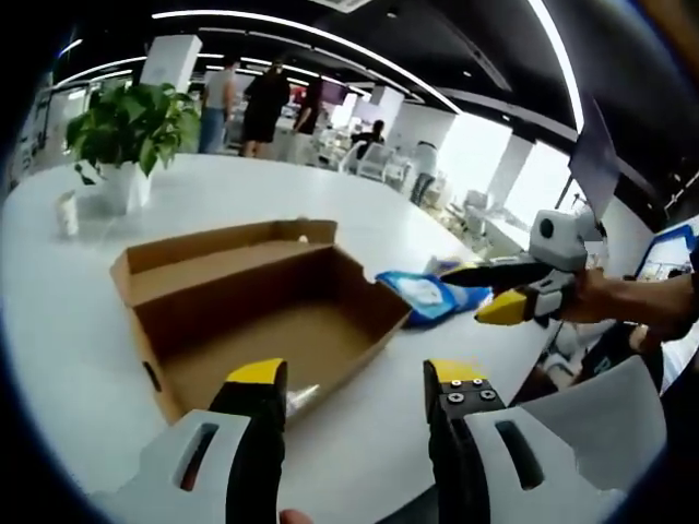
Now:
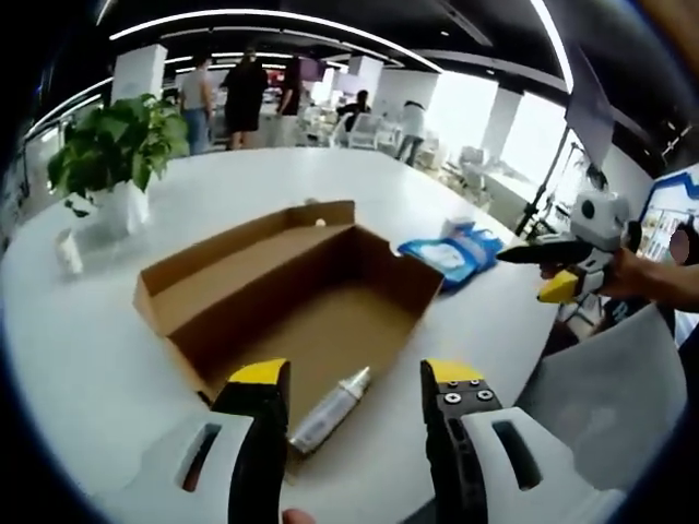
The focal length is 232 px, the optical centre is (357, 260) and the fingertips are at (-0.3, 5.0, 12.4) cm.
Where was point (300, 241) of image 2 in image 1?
[278, 252]
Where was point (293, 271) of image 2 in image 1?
[263, 277]
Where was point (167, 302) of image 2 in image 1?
[143, 282]
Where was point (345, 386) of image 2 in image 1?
[291, 400]
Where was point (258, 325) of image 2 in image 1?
[220, 325]
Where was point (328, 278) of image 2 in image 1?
[301, 293]
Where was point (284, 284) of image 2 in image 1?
[252, 288]
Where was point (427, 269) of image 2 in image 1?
[397, 299]
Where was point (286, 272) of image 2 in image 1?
[256, 277]
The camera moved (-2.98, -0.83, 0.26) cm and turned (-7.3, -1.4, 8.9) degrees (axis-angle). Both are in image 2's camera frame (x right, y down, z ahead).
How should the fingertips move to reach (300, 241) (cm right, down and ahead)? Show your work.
Same point in image 1: (278, 252)
Lens distortion: too large to triangulate
Depth by eye: about 30.8 cm
Right of the camera: about -7.8 cm
Down from the camera: about -2.6 cm
From the fingertips = (right, down, depth) - fingertips = (-7.8, -2.6, 30.8) - (-0.3, 5.0, 12.4) = (-7.5, -7.6, 18.4) cm
Between the fingers? no
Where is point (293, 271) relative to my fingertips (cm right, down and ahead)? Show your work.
Same point in image 1: (263, 277)
Lens distortion: too large to triangulate
Depth by eye: about 26.6 cm
Right of the camera: about -7.6 cm
Down from the camera: about 1.2 cm
From the fingertips = (right, down, depth) - fingertips = (-7.6, 1.2, 26.6) - (-0.3, 5.0, 12.4) = (-7.3, -3.8, 14.2) cm
Between the fingers? no
